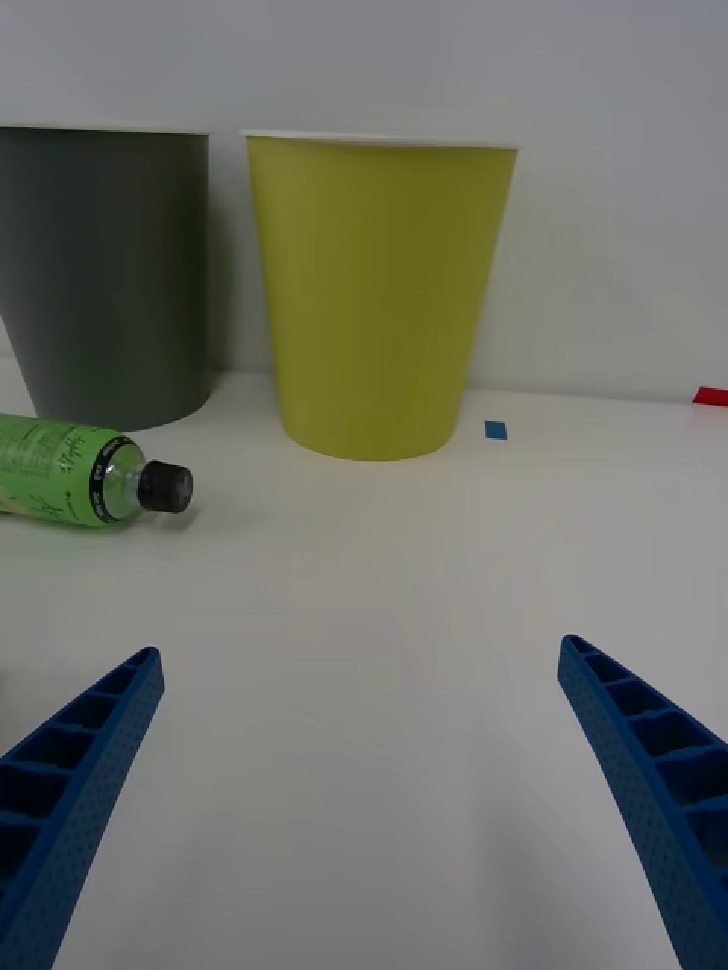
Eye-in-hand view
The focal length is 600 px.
Input: The light green bin seen at (379, 290) — how wide is it in reality (inches)? Return JSON.
Output: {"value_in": 6.6}
Input: Which has the lower depth value, the green plastic bottle seen at (69, 475) or the gray bin seen at (102, 273)? Return JSON.
Output: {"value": "green plastic bottle"}
